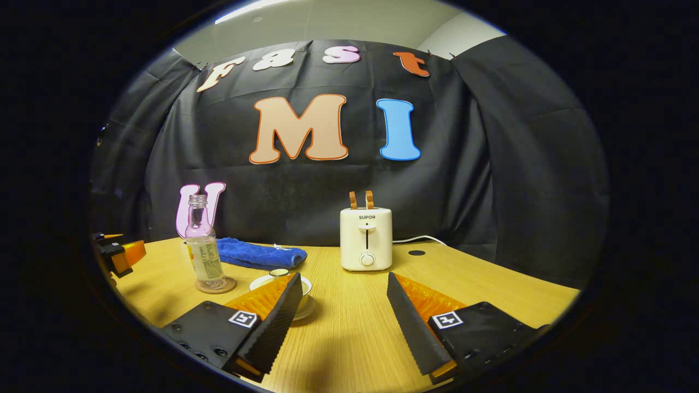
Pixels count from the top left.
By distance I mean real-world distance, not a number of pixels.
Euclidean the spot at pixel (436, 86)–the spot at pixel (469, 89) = 23 centimeters.
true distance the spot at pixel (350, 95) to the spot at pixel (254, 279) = 83 centimeters.
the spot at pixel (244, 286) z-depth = 28 centimeters.
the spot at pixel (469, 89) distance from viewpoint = 64 centimeters.
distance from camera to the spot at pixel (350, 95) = 65 centimeters.
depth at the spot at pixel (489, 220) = 61 centimeters.
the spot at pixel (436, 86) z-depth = 67 centimeters.
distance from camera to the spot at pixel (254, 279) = 33 centimeters.
